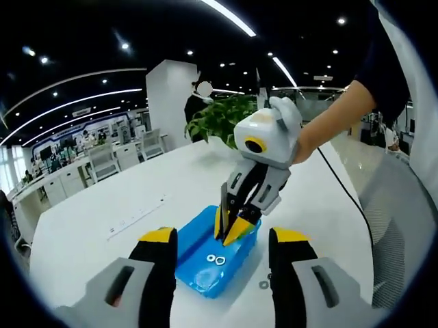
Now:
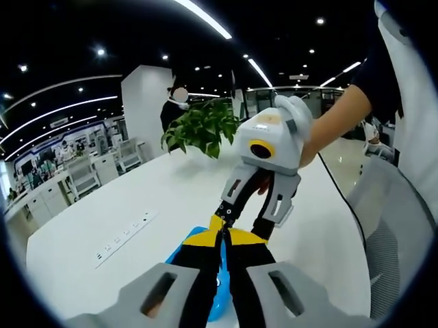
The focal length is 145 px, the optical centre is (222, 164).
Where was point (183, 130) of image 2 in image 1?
[206, 121]
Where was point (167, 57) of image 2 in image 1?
[192, 52]
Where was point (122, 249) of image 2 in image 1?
[135, 224]
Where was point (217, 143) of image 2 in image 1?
hidden
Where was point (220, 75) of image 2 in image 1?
[245, 72]
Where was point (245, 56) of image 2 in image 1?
[269, 54]
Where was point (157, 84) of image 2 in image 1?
[181, 78]
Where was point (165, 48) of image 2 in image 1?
[190, 45]
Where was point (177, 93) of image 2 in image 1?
[201, 86]
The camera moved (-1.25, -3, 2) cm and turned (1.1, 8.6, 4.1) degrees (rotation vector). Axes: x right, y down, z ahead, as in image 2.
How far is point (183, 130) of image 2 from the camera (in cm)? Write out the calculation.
In image 1: (206, 121)
Lens distortion: small
Corrected for the turn = (206, 121) rotated by (-1.1, -8.6, -4.1) degrees = (181, 125)
Parallax in y = 125 − 130 = -5 px, too small to triangulate
Estimated depth ≈ 64.1 cm
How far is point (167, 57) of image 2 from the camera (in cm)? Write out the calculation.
In image 1: (192, 52)
Lens distortion: too large to triangulate
Estimated depth ≈ 260.4 cm
